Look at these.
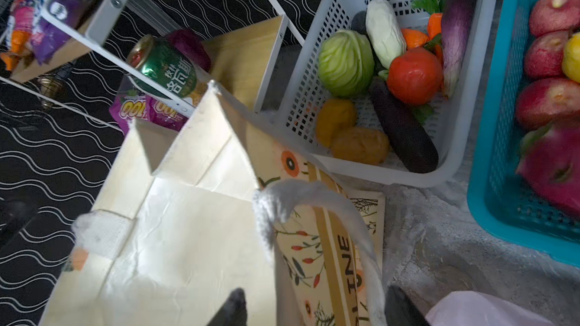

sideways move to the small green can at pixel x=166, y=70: 171 mm to the left
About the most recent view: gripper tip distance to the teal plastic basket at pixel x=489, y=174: 225 mm
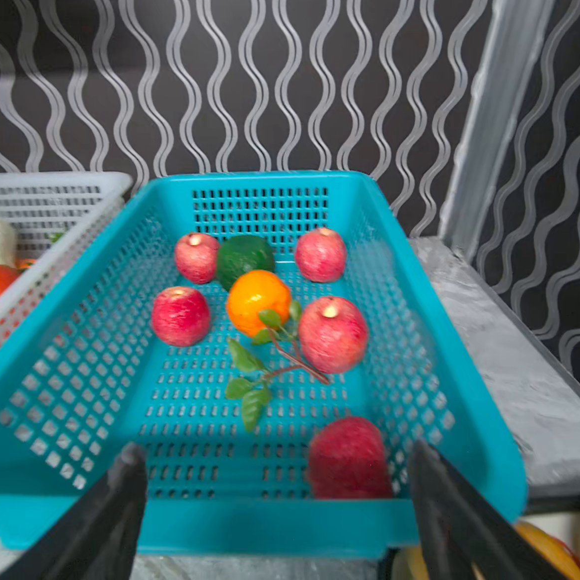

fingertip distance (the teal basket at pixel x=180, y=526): 57 mm
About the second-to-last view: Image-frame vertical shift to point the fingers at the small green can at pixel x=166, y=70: up
